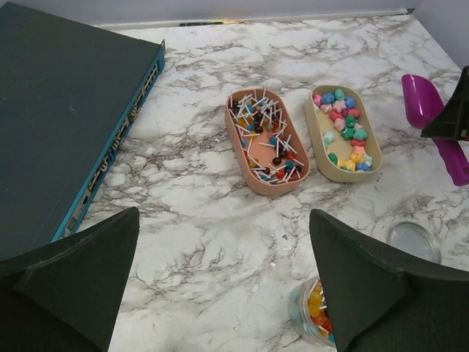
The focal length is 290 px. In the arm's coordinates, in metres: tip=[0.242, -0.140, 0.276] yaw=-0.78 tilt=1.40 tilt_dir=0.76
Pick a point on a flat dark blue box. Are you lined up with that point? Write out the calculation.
Flat dark blue box: at (58, 125)
Where the gripper would land if lowered straight down: (202, 293)
Gap right in the picture ≈ -0.222 m
Gap up in the picture ≈ 0.217 m
Picture right, in the arm's axes = (cos(yaw), sin(yaw)) = (cos(-0.78), sin(-0.78)) = (0.711, -0.703)
Picture up, in the arm's axes = (-sin(yaw), cos(yaw)) = (0.703, 0.711)
Move = gap right × picture right + gap up × picture up = -0.222 × (0.711, -0.703) + 0.217 × (0.703, 0.711) = (-0.005, 0.310) m
Goal = tip + move = (0.242, -0.140) + (-0.005, 0.310) = (0.237, 0.170) m
Distance to move = √((-0.005)² + 0.310²) = 0.310 m
Lined up (within 0.02 m)? 0.310 ≥ 0.02, so no
